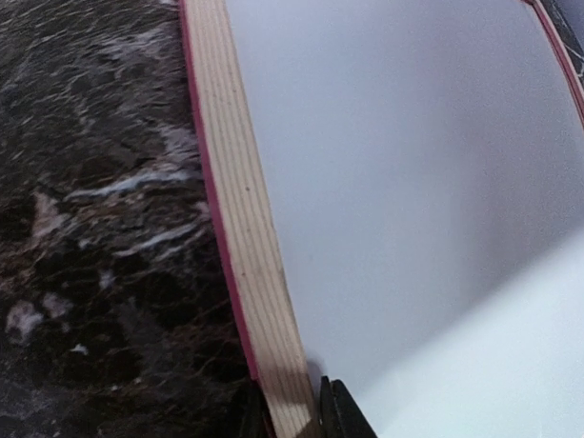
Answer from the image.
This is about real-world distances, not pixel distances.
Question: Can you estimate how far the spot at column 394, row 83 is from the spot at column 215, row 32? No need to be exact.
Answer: roughly 3 inches

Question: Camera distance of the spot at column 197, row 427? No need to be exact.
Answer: roughly 4 inches

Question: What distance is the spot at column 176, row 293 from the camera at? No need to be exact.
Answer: roughly 4 inches

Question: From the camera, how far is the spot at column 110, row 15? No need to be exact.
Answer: roughly 4 inches

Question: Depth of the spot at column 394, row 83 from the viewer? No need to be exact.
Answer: roughly 5 inches

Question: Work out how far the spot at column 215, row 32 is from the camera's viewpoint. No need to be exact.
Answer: roughly 4 inches

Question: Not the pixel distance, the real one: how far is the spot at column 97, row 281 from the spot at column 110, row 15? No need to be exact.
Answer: roughly 4 inches

